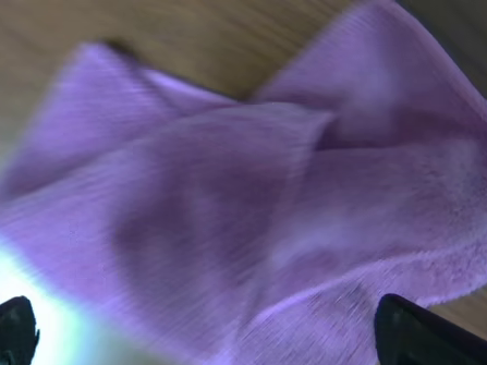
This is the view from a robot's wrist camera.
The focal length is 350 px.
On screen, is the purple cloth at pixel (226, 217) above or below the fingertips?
Above
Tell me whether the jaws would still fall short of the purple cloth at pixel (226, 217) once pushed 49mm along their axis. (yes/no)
Yes
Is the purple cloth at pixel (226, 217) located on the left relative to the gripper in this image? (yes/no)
No
